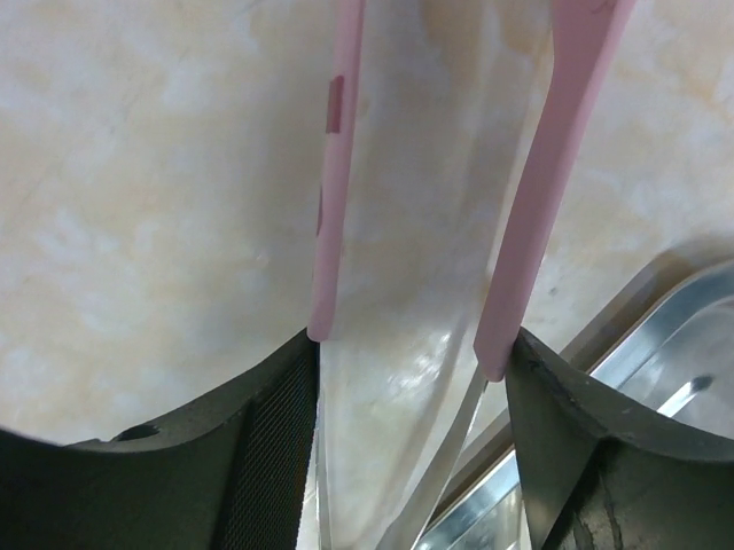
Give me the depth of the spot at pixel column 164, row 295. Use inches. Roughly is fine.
6in

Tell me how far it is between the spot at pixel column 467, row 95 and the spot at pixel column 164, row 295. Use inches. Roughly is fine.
4in

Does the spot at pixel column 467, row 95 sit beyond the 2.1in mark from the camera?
Yes

